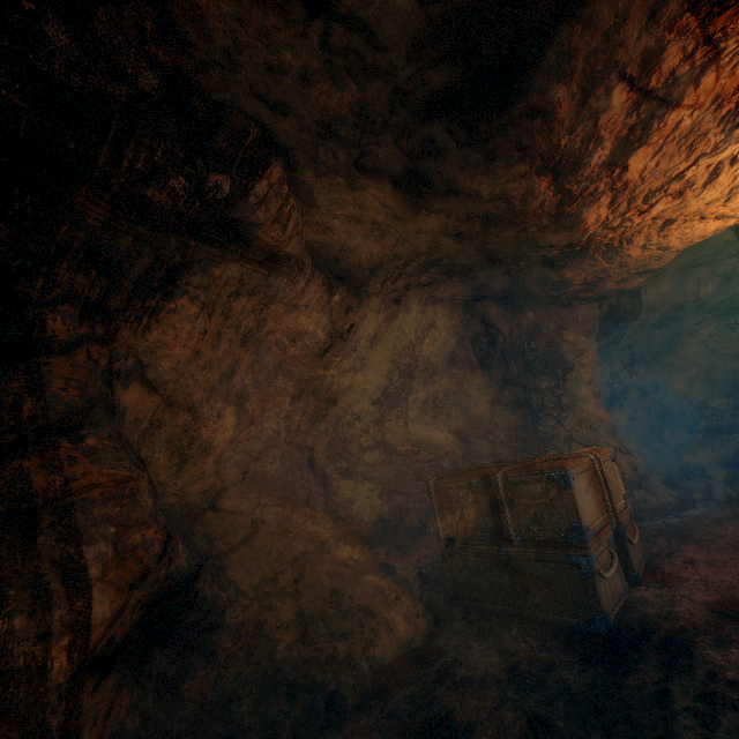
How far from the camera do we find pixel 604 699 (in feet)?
9.85

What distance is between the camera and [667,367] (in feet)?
42.0

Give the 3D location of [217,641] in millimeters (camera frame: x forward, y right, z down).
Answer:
(3344, -1374, 2461)

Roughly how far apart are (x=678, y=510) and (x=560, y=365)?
386 cm

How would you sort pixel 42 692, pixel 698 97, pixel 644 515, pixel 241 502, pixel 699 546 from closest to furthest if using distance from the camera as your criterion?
1. pixel 42 692
2. pixel 698 97
3. pixel 241 502
4. pixel 699 546
5. pixel 644 515

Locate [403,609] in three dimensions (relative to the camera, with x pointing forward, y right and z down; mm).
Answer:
(4484, 413, 2908)

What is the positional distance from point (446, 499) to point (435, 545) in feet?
9.15

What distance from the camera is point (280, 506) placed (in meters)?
5.07

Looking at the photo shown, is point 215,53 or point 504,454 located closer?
point 215,53

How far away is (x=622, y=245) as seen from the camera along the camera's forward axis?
19.1ft

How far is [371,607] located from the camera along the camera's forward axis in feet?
14.5

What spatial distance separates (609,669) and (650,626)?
0.89 m

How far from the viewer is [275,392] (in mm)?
6168

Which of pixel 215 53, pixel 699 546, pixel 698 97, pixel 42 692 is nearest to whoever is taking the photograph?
pixel 42 692

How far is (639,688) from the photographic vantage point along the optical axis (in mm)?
2986

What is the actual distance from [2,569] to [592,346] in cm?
1061

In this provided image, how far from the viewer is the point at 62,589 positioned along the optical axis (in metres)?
2.04

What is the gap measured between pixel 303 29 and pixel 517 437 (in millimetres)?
9134

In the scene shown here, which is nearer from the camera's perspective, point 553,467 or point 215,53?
point 215,53

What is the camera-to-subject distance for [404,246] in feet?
17.8

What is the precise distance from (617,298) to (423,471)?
635cm

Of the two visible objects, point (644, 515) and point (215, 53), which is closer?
point (215, 53)

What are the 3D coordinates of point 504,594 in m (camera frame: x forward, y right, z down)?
(4.73, 1.72, 2.88)
